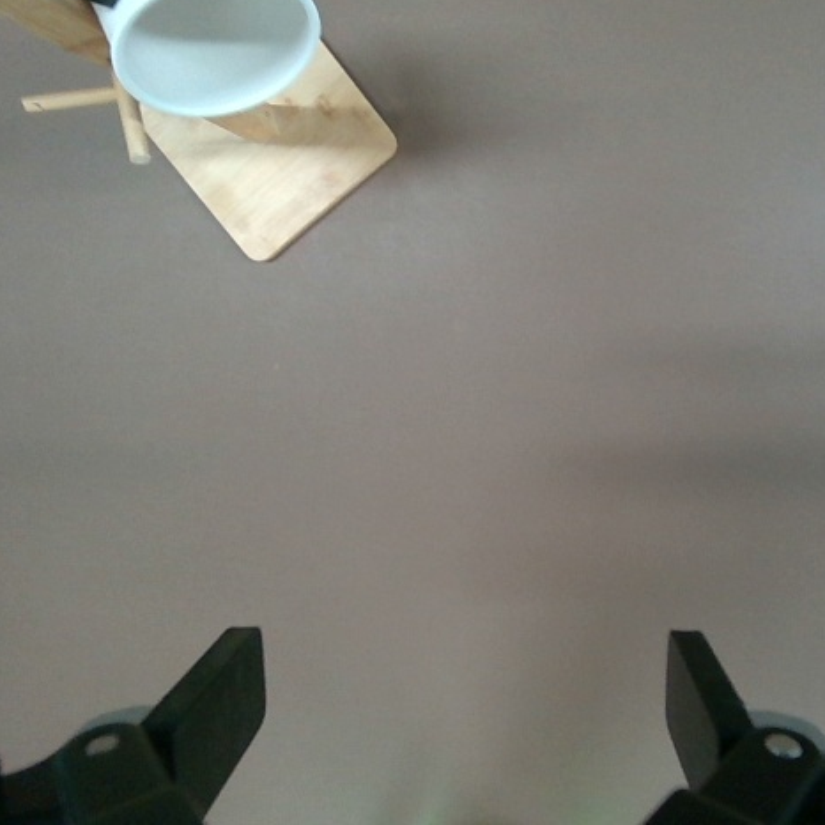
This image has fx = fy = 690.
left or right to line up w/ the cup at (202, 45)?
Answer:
left
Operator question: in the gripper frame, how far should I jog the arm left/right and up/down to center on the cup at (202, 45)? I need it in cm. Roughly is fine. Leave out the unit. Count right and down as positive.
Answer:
(-13, -21)
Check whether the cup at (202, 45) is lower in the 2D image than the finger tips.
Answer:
no
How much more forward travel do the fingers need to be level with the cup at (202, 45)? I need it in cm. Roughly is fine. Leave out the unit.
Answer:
16
